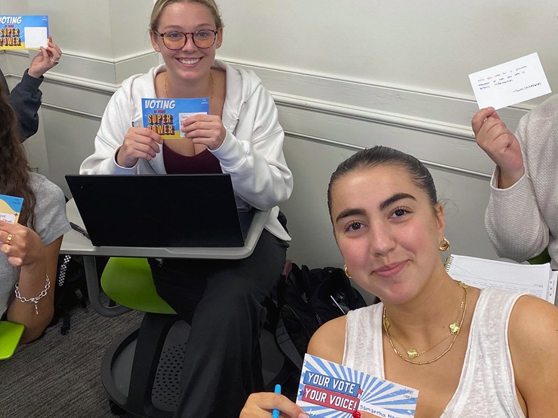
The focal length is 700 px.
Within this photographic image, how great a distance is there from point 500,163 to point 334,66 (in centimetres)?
107

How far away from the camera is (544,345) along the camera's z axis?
1.30 metres

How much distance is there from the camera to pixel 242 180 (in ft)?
7.88

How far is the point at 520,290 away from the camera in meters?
1.79

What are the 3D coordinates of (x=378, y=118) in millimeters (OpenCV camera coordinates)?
(407, -370, 2872)

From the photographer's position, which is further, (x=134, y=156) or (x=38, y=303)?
(x=134, y=156)

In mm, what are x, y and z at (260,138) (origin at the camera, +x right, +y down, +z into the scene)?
(-71, -267, 2667)

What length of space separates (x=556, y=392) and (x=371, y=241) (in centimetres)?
43

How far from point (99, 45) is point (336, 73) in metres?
1.22

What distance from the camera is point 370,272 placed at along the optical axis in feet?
4.55

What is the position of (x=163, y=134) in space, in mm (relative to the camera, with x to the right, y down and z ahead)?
(-385, -247, 2341)

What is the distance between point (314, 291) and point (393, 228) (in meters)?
1.54

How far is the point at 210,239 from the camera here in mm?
2198

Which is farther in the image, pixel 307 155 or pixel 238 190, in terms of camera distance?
pixel 307 155

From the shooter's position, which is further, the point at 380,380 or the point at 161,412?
the point at 161,412

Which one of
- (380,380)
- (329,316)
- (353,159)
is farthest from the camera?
(329,316)

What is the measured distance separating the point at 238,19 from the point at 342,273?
1.25 meters

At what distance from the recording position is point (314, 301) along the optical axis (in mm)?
2854

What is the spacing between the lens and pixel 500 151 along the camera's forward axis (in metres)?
2.07

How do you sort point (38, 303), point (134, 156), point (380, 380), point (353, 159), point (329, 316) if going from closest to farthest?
1. point (380, 380)
2. point (353, 159)
3. point (38, 303)
4. point (134, 156)
5. point (329, 316)

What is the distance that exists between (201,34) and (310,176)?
2.97ft

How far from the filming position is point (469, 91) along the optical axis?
2632 mm

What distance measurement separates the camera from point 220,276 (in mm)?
2393
